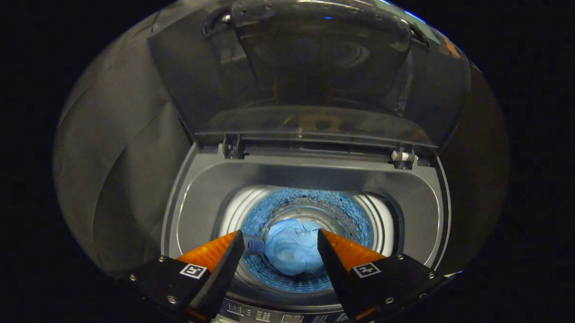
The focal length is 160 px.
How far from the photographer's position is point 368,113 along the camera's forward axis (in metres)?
0.160

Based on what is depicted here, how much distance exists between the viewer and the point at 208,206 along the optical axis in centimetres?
20.2

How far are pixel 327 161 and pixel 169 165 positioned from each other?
58.5 cm

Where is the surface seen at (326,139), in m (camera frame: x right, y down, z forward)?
(0.051, -0.033, 0.201)

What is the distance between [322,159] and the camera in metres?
0.197

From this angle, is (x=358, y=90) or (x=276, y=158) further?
(x=276, y=158)

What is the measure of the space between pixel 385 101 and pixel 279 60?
12.4 centimetres

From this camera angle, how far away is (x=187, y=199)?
0.586 ft

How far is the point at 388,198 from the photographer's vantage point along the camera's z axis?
0.693 ft

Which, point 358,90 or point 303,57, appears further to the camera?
point 358,90

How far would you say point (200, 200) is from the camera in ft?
0.636

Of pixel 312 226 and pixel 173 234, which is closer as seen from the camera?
pixel 173 234

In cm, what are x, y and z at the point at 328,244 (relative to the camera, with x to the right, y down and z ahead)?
(3.6, 8.1, 11.4)

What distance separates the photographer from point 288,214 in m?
0.235

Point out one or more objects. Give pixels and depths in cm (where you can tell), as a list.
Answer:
- lid (308,71): 13.0 cm
- drum (352,220): 22.0 cm
- blue clothes (292,251)
- washing machine (183,192): 18.0 cm

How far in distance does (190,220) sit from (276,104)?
0.206 meters

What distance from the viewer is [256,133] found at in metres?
0.210

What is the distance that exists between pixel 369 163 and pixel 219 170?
20.5 centimetres
